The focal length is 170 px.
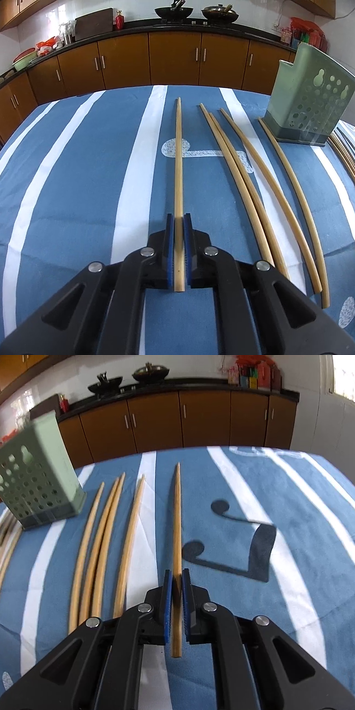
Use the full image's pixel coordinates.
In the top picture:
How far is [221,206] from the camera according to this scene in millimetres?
142

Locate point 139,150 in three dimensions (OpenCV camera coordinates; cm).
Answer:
(-4.2, -3.1, 18.5)

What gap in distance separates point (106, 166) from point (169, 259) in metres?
0.129

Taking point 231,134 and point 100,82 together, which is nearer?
point 231,134

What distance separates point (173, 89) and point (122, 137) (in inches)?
6.17

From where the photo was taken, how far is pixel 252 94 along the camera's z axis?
301 millimetres

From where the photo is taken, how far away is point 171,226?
0.346 feet

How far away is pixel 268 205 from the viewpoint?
0.463 feet

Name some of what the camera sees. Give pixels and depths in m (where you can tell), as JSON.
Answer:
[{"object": "dark countertop", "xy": [138, 26]}, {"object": "green perforated holder", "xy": [312, 109], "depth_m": 0.157}, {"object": "blue striped cloth", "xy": [69, 177], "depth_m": 0.159}, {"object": "cutting board", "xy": [94, 24]}]

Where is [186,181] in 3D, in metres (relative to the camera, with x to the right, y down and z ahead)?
(0.009, 0.003, 0.159)

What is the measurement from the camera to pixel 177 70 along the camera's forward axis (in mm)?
1106

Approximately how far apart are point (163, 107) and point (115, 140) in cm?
9.8

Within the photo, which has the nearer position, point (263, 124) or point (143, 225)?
point (143, 225)

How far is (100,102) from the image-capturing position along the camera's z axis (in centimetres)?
26.4

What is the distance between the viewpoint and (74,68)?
3.101 ft

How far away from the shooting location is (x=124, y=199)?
144 millimetres

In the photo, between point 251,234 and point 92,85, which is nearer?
point 251,234

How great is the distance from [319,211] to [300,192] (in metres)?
0.036
